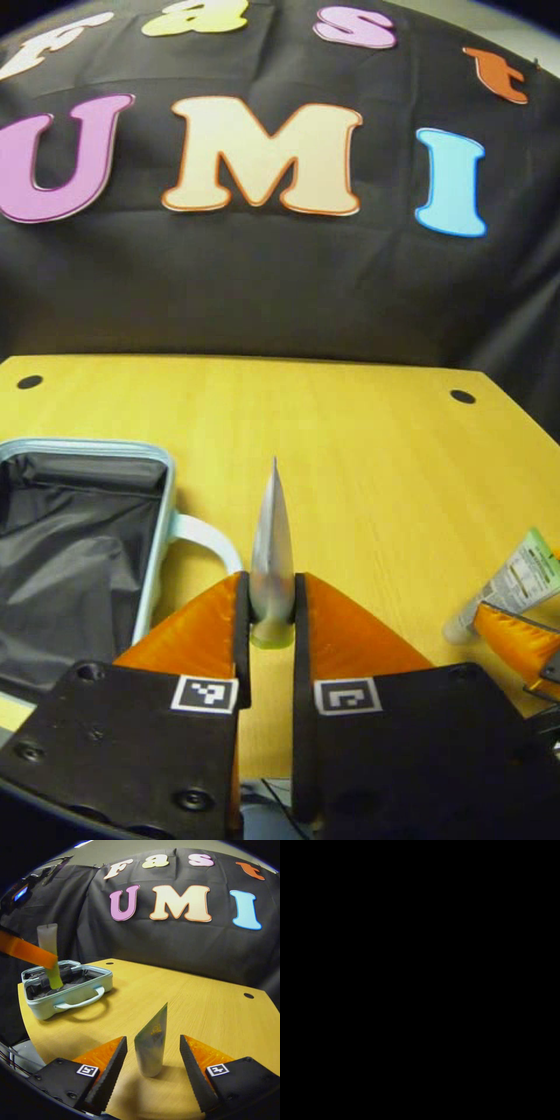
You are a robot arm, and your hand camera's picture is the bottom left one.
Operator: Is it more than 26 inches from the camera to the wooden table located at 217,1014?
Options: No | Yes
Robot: No
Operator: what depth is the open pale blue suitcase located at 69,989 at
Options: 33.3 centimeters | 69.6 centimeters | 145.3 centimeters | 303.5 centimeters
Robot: 33.3 centimeters
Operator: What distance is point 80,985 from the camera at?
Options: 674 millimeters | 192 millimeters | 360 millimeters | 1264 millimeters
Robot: 360 millimeters
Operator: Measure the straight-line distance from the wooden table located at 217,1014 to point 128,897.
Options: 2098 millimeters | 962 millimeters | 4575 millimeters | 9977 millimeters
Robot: 962 millimeters
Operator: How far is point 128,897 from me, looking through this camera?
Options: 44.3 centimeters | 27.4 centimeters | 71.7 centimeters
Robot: 71.7 centimeters
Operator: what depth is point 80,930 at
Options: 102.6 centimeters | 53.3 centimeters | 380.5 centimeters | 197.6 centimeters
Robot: 102.6 centimeters
